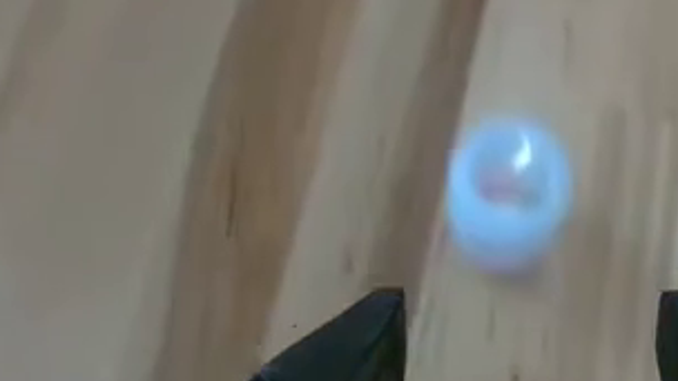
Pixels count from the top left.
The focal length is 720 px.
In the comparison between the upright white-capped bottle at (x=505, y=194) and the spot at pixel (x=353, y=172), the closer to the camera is the upright white-capped bottle at (x=505, y=194).
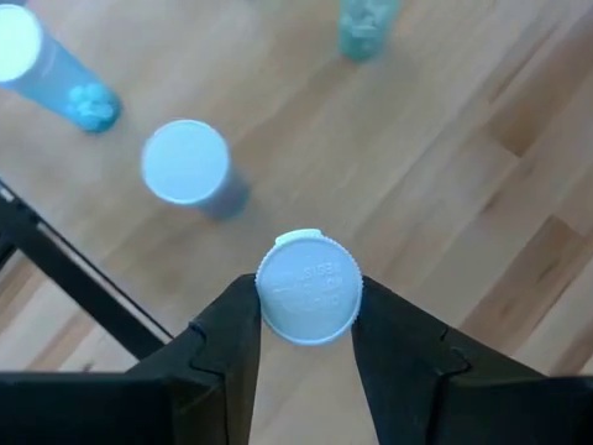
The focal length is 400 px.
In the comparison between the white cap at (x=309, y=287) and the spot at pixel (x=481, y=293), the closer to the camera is the white cap at (x=309, y=287).
